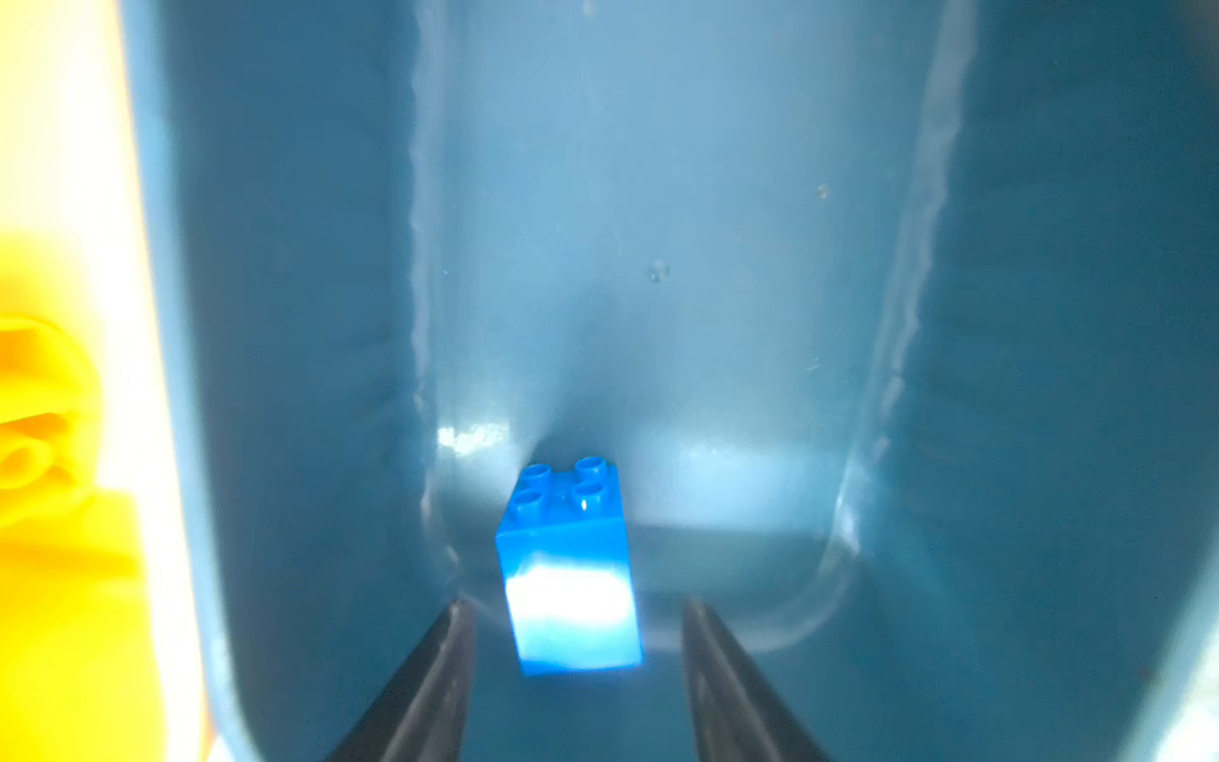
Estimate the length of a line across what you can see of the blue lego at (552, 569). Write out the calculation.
Real size ≈ 3.1 cm
Opposite edges: (503, 576), (629, 559)
Size in the image = √((629 - 503)² + (576 - 559)²) = 127 px
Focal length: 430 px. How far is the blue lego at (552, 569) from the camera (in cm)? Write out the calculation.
Distance from the camera = focal length × real size / size in the image = 430 × 3.1 / 127 = 10.5 cm
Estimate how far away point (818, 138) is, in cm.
11.1
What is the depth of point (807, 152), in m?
0.112
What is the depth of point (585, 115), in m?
0.112
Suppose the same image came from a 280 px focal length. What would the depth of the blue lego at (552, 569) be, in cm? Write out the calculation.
Distance from the camera = focal length × real size / size in the image = 280 × 3.1 / 127 = 6.8 cm
